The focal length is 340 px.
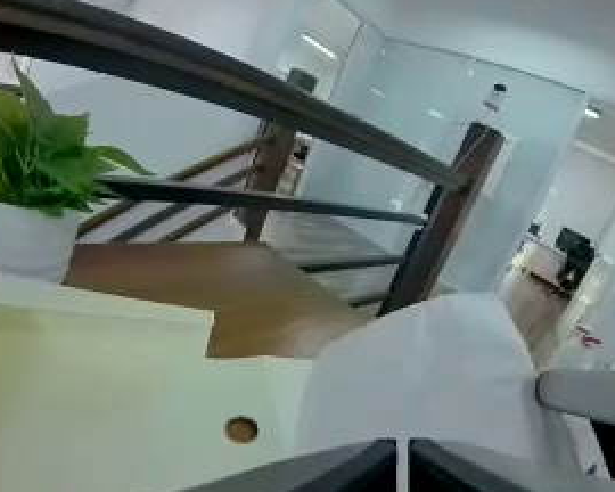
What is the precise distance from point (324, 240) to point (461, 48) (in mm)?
2522

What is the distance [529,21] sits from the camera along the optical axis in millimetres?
2584

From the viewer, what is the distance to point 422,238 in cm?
134.4

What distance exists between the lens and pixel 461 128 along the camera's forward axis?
321.7cm

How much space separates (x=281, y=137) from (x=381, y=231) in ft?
5.550

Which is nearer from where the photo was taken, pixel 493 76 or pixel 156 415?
pixel 156 415

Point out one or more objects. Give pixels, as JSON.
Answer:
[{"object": "white sheet", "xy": [440, 365]}]

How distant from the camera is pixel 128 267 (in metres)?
0.440

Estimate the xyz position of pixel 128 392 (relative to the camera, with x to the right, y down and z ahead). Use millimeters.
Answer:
(-146, 111, 257)

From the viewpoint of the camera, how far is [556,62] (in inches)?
98.87

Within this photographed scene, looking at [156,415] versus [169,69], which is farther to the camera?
[169,69]

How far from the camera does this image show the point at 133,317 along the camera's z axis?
272 mm

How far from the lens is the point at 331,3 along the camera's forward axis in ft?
11.446

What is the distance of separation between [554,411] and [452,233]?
4.639 ft

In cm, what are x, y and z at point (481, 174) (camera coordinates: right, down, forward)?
(76.2, -33.9, 139.3)

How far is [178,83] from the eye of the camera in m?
0.493

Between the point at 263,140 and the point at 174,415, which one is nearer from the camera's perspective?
the point at 174,415

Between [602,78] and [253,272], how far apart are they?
3.556 metres
